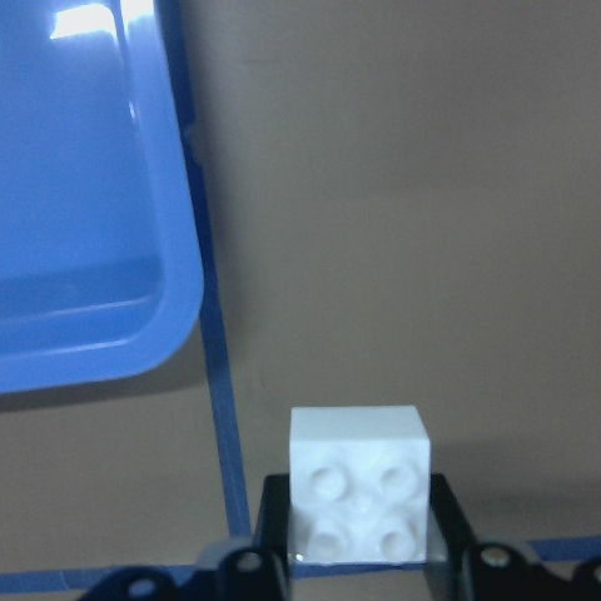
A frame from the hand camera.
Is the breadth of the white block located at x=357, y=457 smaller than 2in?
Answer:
Yes
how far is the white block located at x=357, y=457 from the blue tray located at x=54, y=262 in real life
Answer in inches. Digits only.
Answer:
6.7
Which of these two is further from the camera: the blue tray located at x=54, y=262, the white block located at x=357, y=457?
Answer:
blue tray
